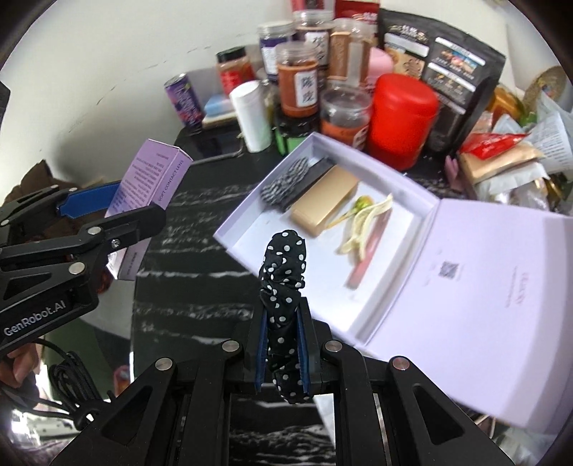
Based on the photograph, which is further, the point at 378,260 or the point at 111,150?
the point at 111,150

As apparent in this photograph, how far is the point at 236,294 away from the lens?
291 millimetres

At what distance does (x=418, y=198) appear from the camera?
26.7cm

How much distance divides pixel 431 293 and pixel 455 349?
0.07 m

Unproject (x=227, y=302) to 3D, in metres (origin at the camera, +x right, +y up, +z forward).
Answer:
(-0.074, -0.079, 0.289)

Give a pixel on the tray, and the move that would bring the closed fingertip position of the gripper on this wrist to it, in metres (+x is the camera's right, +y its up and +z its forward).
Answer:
[246,222], offset (-0.051, 0.068, 0.180)

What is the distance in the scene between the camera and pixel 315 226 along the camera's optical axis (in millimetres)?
272

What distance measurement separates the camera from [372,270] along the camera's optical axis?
0.28 meters

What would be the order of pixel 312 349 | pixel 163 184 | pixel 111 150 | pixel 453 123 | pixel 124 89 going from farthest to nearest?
pixel 111 150
pixel 124 89
pixel 453 123
pixel 163 184
pixel 312 349

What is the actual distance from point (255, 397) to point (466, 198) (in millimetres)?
471

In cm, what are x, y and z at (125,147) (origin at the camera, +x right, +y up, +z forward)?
(-49.2, 30.5, 51.2)

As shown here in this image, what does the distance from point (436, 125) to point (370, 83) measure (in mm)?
136

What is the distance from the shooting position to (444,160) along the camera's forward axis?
12.41 inches

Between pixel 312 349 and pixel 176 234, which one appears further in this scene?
pixel 176 234

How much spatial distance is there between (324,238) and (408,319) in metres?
0.16

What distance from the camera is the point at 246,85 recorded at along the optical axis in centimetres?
28.4

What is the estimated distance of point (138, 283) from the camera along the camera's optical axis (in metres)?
0.32

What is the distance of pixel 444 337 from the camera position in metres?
0.14

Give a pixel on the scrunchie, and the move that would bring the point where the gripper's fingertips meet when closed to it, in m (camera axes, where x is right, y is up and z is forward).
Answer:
[282, 272], offset (-0.001, 0.023, -0.023)
